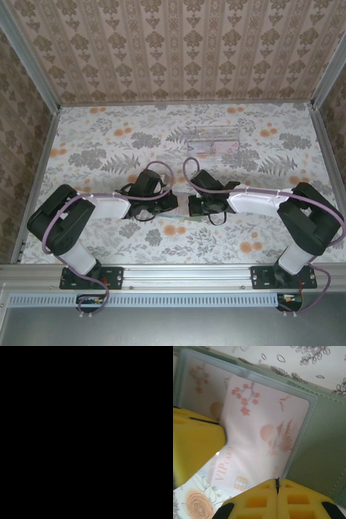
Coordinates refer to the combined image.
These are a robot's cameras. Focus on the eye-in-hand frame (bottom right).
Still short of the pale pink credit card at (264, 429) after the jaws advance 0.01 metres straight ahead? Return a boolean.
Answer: true
